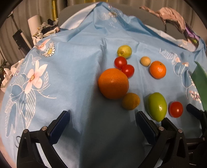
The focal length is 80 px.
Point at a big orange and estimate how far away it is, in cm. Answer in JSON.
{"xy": [113, 83], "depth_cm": 8.9}
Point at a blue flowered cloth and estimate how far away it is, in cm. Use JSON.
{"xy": [72, 72], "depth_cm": 14.4}
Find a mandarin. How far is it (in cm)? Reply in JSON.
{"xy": [158, 69], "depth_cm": 12.7}
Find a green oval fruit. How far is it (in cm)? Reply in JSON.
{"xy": [156, 107], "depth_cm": 8.6}
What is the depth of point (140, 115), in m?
0.088
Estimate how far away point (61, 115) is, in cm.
8.5
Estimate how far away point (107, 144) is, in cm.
7.6
